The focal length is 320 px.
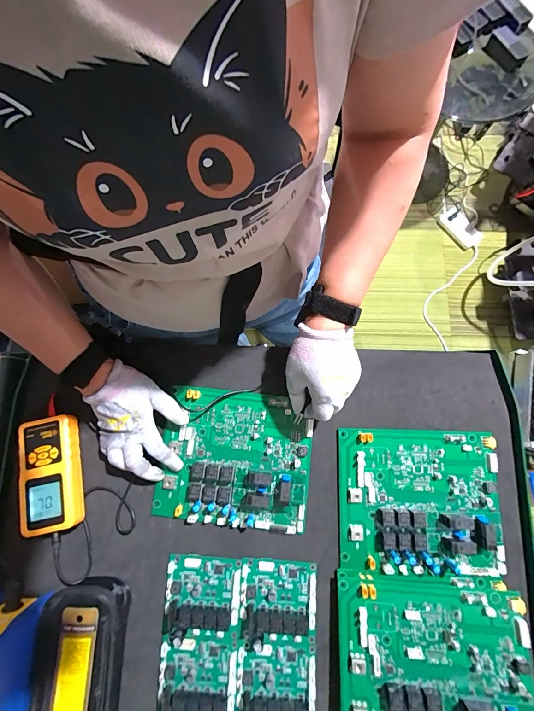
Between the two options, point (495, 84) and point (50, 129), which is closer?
point (50, 129)

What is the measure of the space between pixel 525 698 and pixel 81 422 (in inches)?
23.80

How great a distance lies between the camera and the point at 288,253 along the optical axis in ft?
1.220

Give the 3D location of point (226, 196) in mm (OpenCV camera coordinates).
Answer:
(-27, -106, 211)

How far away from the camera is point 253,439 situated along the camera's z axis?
432 mm

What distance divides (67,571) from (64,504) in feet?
0.295

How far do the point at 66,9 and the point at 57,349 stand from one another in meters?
0.312

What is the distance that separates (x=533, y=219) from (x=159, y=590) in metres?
1.727

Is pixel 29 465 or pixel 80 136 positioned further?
pixel 29 465

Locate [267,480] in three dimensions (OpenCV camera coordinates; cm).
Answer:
(0.1, 15.8, 40.0)

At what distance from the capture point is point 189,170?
192mm

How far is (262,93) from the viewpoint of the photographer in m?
0.168

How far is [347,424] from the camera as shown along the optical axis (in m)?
0.433

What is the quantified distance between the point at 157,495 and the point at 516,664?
449 millimetres

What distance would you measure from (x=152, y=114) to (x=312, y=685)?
0.570 m

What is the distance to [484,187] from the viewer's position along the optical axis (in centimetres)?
142.0

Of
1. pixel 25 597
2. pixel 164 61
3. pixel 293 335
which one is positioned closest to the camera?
pixel 164 61

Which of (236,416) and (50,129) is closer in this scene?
(50,129)

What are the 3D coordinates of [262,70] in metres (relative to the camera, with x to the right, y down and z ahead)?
(-0.002, -0.145, 0.161)

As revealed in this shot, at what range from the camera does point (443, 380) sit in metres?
0.437

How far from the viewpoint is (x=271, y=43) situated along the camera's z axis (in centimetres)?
15.4

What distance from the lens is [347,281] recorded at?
0.339m

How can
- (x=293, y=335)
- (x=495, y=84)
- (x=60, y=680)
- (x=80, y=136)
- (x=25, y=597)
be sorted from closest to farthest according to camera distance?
(x=80, y=136) < (x=60, y=680) < (x=25, y=597) < (x=293, y=335) < (x=495, y=84)
